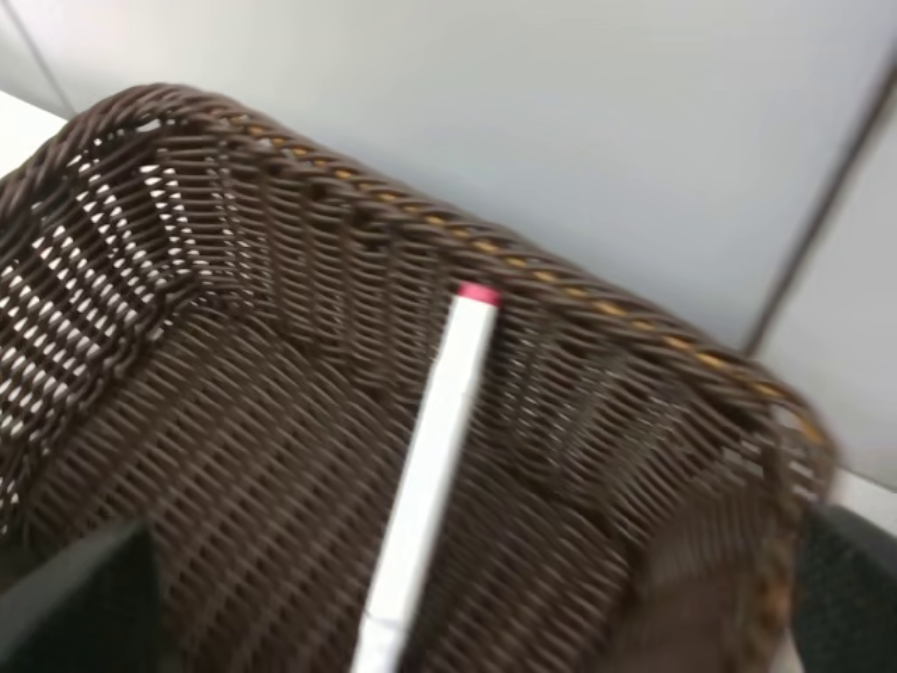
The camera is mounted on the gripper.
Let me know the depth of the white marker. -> Somewhere near 34 centimetres.
